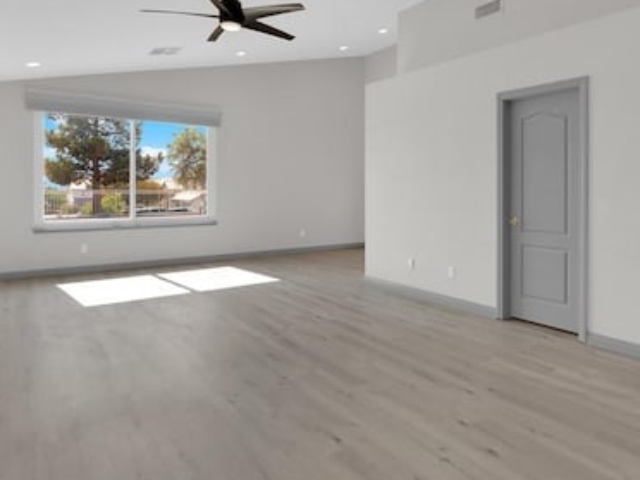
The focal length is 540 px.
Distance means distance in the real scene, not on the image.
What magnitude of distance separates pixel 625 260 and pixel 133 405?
11.7ft

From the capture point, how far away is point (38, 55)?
20.4 feet

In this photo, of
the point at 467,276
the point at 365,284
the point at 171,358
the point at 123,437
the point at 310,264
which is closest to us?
the point at 123,437

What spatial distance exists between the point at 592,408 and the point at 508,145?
272 centimetres

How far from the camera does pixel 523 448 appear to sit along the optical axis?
2666 mm

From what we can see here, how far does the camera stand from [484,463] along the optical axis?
2538 millimetres

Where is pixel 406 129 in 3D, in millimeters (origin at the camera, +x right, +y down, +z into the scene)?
(1030, -1296, 6186)

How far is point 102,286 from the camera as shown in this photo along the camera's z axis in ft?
24.0

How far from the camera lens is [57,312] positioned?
594cm

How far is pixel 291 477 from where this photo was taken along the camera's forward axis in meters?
2.52

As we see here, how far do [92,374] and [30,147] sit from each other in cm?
506

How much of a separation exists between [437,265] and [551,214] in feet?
5.07

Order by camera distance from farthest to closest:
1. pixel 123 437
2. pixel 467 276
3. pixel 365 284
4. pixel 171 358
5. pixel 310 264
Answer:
pixel 310 264, pixel 365 284, pixel 467 276, pixel 171 358, pixel 123 437

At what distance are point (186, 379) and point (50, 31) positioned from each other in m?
3.66

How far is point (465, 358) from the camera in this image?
4066 mm

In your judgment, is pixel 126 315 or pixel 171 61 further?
pixel 171 61

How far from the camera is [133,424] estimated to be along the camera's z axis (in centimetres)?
316

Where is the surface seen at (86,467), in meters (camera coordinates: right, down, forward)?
(-1.04, 1.02, 2.70)

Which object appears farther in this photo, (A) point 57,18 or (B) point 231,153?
(B) point 231,153

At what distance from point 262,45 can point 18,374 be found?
16.7ft

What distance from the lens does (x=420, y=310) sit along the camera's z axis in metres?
5.66

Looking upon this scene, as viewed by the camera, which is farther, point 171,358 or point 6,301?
point 6,301

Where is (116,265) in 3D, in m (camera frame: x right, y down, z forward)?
(-3.00, 0.35, 8.57)
